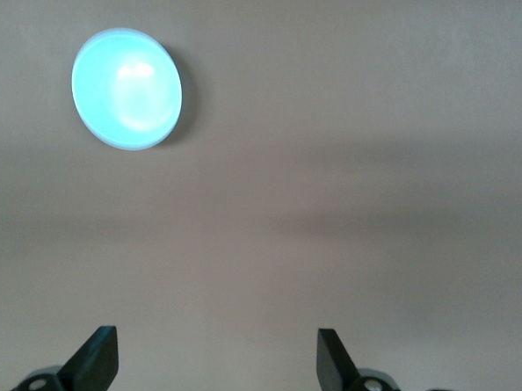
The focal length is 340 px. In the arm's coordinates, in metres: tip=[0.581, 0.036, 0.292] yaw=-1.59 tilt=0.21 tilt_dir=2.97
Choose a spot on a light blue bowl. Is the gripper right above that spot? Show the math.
Light blue bowl: pixel (126, 79)
Going straight down, the gripper lands at: (239, 186)
Offset right in the picture ~ -0.129 m
Offset up in the picture ~ 0.132 m
Picture right, in the arm's axes = (cos(yaw), sin(yaw)) = (cos(-1.59), sin(-1.59)) = (-0.019, -1.000)
Picture up, in the arm's axes = (-sin(yaw), cos(yaw)) = (1.000, -0.019)
Move = offset right * picture right + offset up * picture up = -0.129 * (-0.019, -1.000) + 0.132 * (1.000, -0.019) = (0.134, 0.126) m
Goal = tip + move = (0.581, 0.036) + (0.134, 0.126) = (0.715, 0.162) m
Distance to move = sqrt(0.134**2 + 0.126**2) = 0.184 m
Lined up (within 0.02 m)? 0.184 >= 0.02, so no
